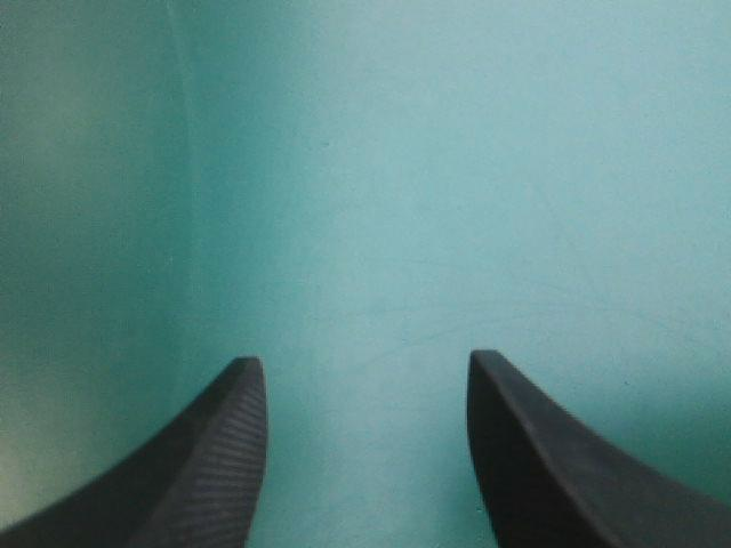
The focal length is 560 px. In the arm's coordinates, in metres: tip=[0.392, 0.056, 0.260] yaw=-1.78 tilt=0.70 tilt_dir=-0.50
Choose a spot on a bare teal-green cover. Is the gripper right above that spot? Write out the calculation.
Bare teal-green cover: pixel (400, 171)
Spot straight below the gripper: (283, 413)
Offset right in the picture ≈ 0.071 m
Offset up in the picture ≈ 0.144 m
Picture right, in the arm's axes = (cos(yaw), sin(yaw)) = (cos(-1.78), sin(-1.78)) = (-0.208, -0.978)
Picture up, in the arm's axes = (-sin(yaw), cos(yaw)) = (0.978, -0.208)
Move = offset right · picture right + offset up · picture up = 0.071 · (-0.208, -0.978) + 0.144 · (0.978, -0.208) = (0.126, -0.099) m
Goal = tip + move = (0.392, 0.056) + (0.126, -0.099) = (0.518, -0.043) m
Length of the move = √(0.126² + (-0.099)²) = 0.160 m
Lined up (within 0.02 m)? 0.160 ≥ 0.02, so no
